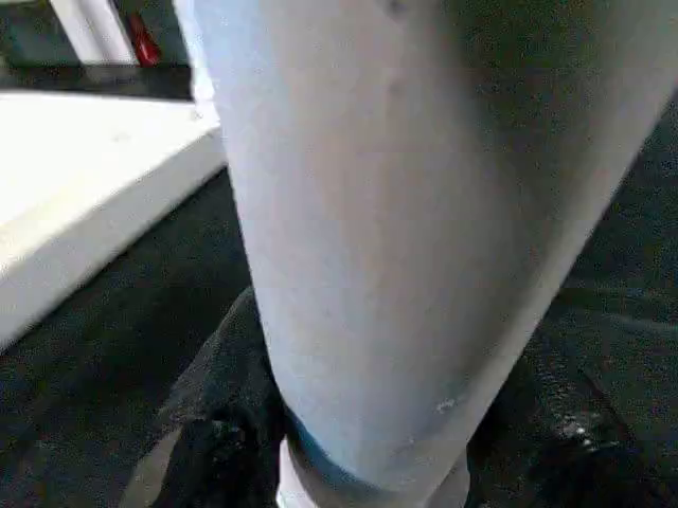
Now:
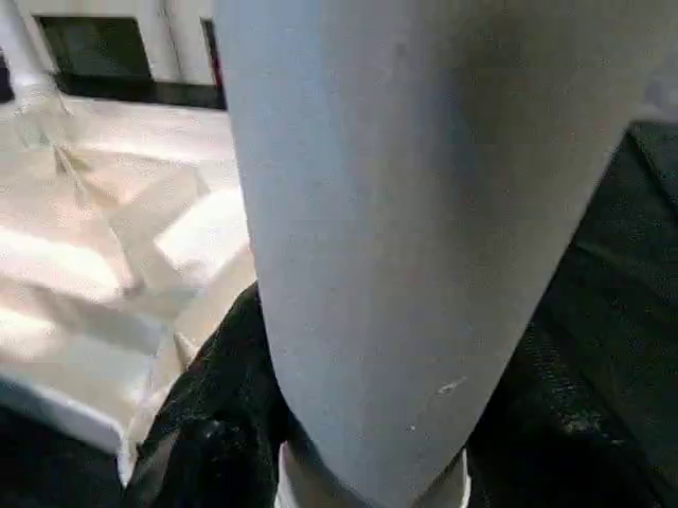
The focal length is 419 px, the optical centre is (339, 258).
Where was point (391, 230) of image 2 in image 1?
out of view
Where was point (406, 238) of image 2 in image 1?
out of view
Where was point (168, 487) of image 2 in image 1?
on the gripper
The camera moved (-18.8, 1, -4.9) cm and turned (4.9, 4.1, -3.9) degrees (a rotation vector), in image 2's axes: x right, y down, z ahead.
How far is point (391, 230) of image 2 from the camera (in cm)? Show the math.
Same point in image 1: out of view, so can't triangulate
Depth ≈ 4.5 cm
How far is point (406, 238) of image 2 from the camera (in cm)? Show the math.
Same point in image 1: out of view, so can't triangulate
Depth ≈ 4.5 cm
